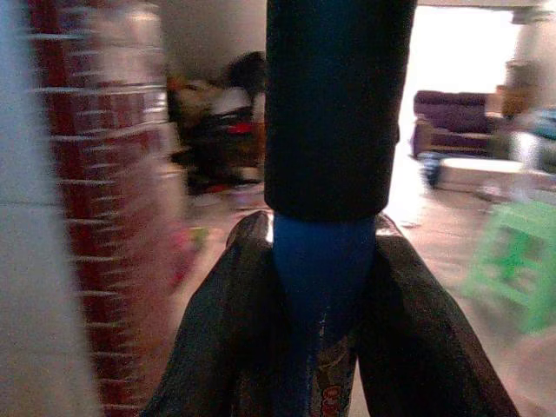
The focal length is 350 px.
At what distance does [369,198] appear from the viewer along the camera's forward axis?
6.2cm

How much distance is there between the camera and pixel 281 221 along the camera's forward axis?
0.066 metres

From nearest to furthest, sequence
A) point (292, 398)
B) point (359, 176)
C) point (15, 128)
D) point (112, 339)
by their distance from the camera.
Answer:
point (359, 176) < point (292, 398) < point (15, 128) < point (112, 339)

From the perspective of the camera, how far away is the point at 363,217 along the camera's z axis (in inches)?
2.48

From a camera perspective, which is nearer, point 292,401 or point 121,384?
point 292,401

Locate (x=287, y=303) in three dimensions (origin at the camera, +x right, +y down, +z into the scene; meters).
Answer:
(0.002, 0.019, 0.070)

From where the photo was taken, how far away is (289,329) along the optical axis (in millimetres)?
72

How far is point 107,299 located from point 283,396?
0.416 metres

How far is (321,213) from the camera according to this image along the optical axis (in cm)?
6.1

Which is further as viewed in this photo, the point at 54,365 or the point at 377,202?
the point at 54,365

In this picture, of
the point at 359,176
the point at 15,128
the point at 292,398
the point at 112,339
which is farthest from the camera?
the point at 112,339

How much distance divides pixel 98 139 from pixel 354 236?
35.9cm

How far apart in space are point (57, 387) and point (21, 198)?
0.984 ft

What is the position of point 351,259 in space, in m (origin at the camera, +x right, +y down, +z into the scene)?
(0.014, 0.010, 0.065)

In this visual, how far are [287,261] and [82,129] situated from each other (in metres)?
0.360

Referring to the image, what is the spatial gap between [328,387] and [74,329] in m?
0.488

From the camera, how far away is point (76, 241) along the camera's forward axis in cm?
40.6

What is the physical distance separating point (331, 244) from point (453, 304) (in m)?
0.030

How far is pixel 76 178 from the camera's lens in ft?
1.234

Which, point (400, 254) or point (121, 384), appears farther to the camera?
point (121, 384)

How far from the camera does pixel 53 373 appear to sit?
0.503 metres

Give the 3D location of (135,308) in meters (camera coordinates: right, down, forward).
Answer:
(-0.179, 0.131, 0.450)

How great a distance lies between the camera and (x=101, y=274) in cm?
41.9
